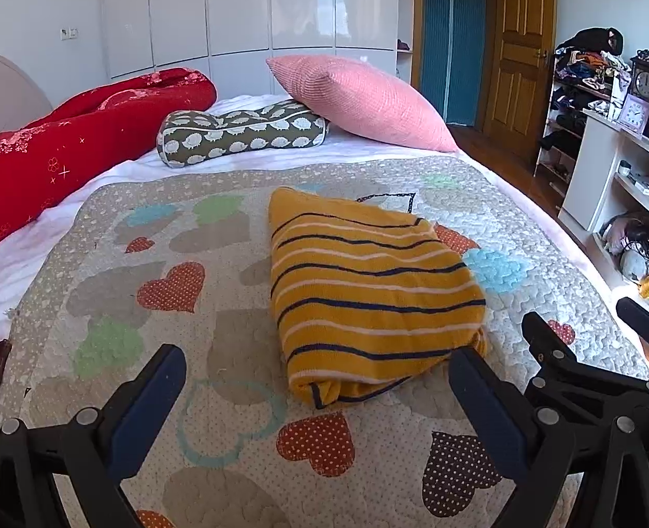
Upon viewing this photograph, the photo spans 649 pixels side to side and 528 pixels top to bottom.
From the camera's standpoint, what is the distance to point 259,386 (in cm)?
26.0

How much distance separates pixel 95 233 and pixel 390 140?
664mm

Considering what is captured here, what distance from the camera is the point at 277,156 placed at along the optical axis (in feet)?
2.236

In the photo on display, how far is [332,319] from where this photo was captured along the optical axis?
0.793 ft

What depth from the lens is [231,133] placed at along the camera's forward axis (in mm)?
660

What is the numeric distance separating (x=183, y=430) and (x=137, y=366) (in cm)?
9.2

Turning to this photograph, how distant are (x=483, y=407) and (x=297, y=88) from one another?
30.25 inches

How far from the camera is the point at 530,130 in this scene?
6.668ft

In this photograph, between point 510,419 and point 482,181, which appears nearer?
point 510,419

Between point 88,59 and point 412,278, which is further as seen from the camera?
point 88,59

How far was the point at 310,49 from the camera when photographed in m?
1.759

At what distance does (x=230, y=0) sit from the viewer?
57.90 inches

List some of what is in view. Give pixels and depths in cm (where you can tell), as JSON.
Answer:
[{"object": "yellow knit sweater", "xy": [362, 284], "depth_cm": 27.4}, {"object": "red bolster", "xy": [34, 165]}, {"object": "patterned cushion", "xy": [236, 137], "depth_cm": 66.4}, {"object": "pink pillow", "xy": [362, 103], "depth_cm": 57.0}, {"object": "heart-patterned quilt", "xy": [227, 425], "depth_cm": 22.8}]

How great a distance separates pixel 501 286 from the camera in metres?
0.353

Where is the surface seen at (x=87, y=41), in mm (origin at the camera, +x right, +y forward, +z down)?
(-1608, 1299, -1504)

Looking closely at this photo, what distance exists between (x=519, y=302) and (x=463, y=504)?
0.806 feet

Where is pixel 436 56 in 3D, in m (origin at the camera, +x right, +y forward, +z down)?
(1.091, 2.449, -1.972)
